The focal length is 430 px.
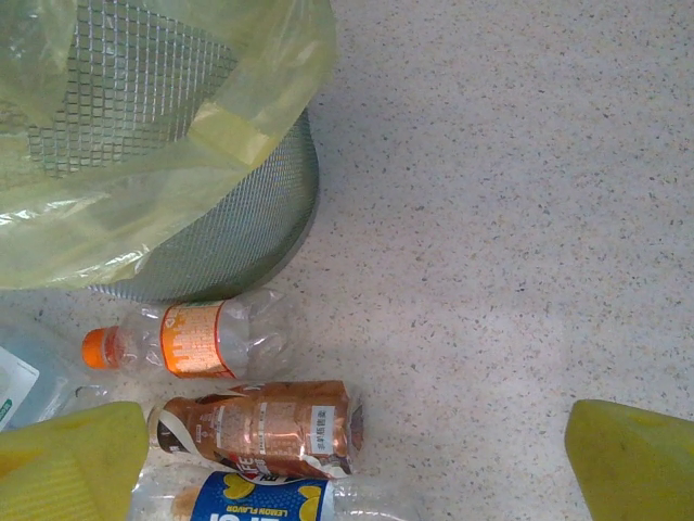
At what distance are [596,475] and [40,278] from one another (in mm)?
151

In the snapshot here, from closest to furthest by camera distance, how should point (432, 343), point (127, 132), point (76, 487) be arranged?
point (76, 487) → point (127, 132) → point (432, 343)

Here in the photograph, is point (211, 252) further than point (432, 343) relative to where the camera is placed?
No

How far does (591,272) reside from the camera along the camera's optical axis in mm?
323

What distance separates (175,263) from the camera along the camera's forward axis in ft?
0.775

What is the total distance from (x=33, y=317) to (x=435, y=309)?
33.9 cm

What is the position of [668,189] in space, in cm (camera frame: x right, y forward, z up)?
(25.7, 33.7, 6.0)

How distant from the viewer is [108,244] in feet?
0.424

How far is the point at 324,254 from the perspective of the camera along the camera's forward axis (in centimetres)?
35.0

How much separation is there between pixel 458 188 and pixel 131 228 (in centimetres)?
28.0

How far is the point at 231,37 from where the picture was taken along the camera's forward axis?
0.455ft

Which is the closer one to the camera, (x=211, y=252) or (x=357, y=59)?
(x=211, y=252)

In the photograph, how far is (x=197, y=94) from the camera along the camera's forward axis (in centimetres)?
14.2

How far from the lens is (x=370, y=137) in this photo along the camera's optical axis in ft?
1.243

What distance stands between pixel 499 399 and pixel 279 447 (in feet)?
0.519

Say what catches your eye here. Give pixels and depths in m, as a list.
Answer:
- brown bottle (260, 423): 0.258 m
- orange-capped bottle (201, 339): 0.277 m
- blue-labelled bottle (260, 502): 0.250 m

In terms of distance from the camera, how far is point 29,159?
110 mm

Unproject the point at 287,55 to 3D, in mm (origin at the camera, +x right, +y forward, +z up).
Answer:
(-21, 144, 71)
